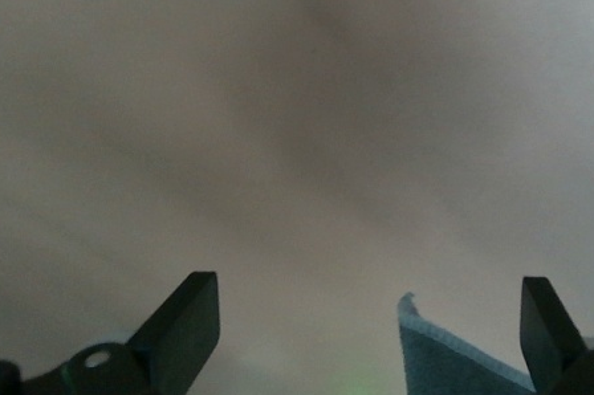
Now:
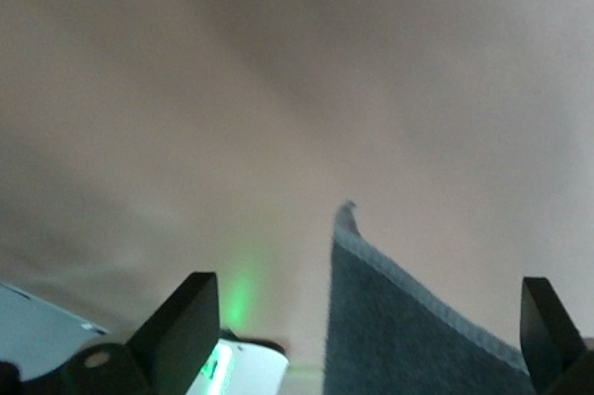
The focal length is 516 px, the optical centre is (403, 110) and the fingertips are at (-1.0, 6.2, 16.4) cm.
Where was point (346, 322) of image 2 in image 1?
[419, 387]
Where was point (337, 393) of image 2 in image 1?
out of view
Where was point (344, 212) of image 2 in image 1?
[404, 301]
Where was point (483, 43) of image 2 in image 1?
[514, 137]
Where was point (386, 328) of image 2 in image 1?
[452, 386]
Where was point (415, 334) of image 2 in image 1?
[477, 388]
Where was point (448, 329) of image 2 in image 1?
[504, 380]
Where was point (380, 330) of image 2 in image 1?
[448, 389]
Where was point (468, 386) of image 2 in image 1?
out of view
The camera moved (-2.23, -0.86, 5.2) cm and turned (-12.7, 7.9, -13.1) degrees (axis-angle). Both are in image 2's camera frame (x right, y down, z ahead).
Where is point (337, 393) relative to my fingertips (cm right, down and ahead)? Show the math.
Match in image 1: out of view, so can't triangulate
Depth by eye ≈ 20.1 cm
Right of the camera = (x - centre x) * depth / focal length = (337 - 403) * 20.1 / 516 = -2.6 cm
Down from the camera = (y - centre y) * depth / focal length = (393 - 110) * 20.1 / 516 = 11.0 cm
Offset = (right, down, depth) - fingertips = (-2.6, 11.0, 20.1) - (-1.0, 6.2, 16.4) = (-1.6, 4.8, 3.7) cm
Between the fingers? no
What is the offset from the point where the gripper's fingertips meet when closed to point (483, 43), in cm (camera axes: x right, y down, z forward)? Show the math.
Match in image 1: (514, 137)
Lens distortion: small
Corrected for the turn = (514, 137) rotated by (12.7, -7.9, 13.1) degrees = (446, 39)
Shift in x = 446 - 483 = -37 px
Pixels from centre = 446 - 403 = 43 px
Depth = (focal length * move right - pixels from centre * move ahead) / shift = (516 * (-2.23) - 43 * 5.2) / (-37) = (-1150.68 - 223.6) / (-37) = -1374.28 / (-37) = 37.1 cm
Right of the camera = (x - centre x) * depth / focal length = (483 - 403) * 37.1 / 516 = 5.8 cm
Down from the camera = (y - centre y) * depth / focal length = (43 - 110) * 37.1 / 516 = -4.8 cm
Offset = (right, down, depth) - fingertips = (5.8, -4.8, 37.1) - (-1.0, 6.2, 16.4) = (6.8, -11.0, 20.7) cm
Between the fingers? no
